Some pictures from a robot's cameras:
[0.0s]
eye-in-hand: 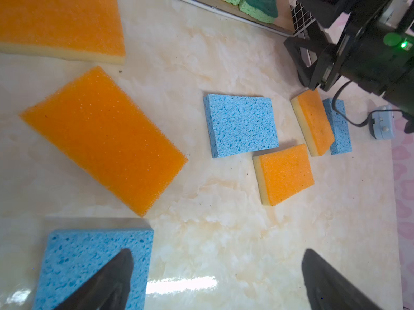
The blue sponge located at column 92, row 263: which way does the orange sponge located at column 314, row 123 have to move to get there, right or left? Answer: left
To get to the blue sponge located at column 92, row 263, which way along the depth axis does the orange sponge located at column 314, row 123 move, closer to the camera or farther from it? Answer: closer
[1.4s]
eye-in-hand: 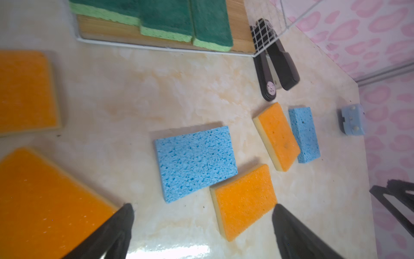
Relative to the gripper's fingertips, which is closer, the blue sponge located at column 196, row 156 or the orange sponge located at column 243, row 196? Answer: blue sponge
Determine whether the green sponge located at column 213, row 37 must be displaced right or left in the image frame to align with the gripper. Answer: left
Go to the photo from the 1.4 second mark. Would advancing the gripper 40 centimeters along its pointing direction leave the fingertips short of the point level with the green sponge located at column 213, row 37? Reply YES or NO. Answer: NO
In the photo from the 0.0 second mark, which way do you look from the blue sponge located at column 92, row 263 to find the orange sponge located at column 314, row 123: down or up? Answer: up
